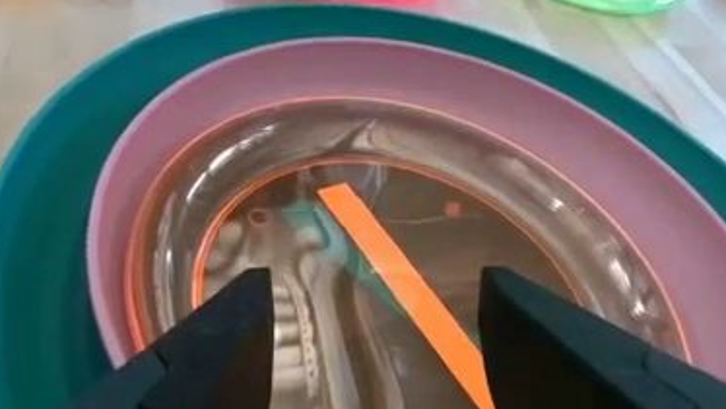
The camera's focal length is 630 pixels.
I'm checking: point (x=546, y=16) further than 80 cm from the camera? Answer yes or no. No
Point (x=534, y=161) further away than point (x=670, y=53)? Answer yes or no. No
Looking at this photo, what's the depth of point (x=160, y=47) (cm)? 20.9
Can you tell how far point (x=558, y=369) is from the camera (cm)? 8.0
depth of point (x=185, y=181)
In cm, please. 18.3
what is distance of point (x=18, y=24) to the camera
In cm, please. 26.8
